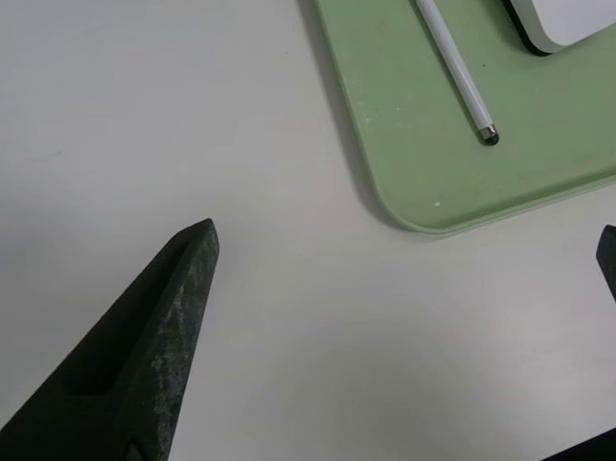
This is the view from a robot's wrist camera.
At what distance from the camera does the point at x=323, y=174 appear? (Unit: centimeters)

~27.7 cm

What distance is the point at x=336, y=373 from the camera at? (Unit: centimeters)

~26.7 cm

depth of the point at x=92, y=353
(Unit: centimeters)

~8.5 cm

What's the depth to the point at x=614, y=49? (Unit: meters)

~0.299 m

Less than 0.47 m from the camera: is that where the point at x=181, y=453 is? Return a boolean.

True

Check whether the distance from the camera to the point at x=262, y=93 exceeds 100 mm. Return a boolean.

True

